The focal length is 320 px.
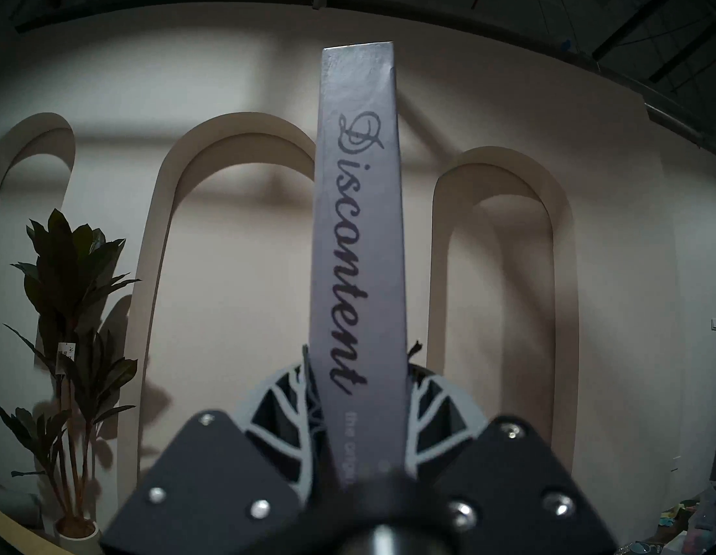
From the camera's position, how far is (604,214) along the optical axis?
1579 millimetres

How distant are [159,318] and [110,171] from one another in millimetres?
744

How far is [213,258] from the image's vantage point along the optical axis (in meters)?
1.52

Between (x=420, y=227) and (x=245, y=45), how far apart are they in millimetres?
1352

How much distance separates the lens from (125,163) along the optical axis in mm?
1349

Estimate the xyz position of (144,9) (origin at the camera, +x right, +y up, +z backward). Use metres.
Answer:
(-1.310, 1.646, -1.514)

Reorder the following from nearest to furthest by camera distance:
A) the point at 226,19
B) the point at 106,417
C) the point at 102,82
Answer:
1. the point at 106,417
2. the point at 102,82
3. the point at 226,19

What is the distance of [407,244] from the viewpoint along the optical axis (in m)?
1.43

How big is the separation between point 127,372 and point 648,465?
2618 mm

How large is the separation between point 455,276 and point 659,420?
143.8cm

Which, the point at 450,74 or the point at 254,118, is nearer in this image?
the point at 254,118

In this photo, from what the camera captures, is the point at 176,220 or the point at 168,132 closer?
the point at 168,132

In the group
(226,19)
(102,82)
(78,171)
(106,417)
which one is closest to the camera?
(106,417)

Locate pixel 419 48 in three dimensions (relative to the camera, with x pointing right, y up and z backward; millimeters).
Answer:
(346, 1289, -1635)

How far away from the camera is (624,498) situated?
1.32 m

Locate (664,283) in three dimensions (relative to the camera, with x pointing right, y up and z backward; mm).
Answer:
(1789, -39, -1553)

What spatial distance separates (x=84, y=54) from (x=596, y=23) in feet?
15.77

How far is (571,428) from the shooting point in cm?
138.6

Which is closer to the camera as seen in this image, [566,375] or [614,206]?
[566,375]

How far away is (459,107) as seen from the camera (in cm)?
159.0

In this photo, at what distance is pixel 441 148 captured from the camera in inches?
60.35

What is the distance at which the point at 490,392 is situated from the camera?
1.55m

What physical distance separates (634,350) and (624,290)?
1.079 feet
